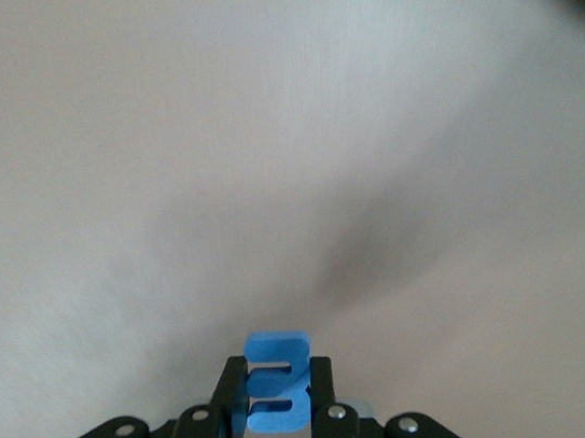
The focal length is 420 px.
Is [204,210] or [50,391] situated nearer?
[204,210]

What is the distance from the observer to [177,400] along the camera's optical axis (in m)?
0.229

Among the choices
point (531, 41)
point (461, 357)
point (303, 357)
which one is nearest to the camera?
point (303, 357)

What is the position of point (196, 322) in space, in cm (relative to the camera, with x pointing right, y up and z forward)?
(-5.1, -5.5, 22.1)

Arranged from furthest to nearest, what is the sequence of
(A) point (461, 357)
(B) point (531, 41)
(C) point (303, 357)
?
(A) point (461, 357)
(B) point (531, 41)
(C) point (303, 357)

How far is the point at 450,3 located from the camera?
190mm

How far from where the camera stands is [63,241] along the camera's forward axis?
218 millimetres

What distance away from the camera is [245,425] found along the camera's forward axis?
0.146 m

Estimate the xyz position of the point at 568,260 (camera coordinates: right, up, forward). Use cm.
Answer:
(14.0, -2.1, 20.5)

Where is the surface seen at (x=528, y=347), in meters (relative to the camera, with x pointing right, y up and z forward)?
(0.125, -0.068, 0.214)

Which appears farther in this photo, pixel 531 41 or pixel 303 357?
pixel 531 41

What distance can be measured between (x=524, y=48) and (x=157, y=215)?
0.194 m

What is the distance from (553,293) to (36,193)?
0.270 meters

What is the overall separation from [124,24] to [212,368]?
0.586 ft

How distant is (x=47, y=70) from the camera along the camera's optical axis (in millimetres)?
205

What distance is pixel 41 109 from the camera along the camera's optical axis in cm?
20.8

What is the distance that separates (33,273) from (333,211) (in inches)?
6.33

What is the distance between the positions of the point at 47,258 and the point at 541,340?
0.263 m

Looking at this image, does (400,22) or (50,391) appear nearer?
(400,22)

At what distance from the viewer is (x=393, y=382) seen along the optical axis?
221 mm

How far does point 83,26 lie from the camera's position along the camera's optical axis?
0.659 ft

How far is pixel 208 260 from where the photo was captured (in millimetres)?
216

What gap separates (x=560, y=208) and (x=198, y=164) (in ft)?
0.594
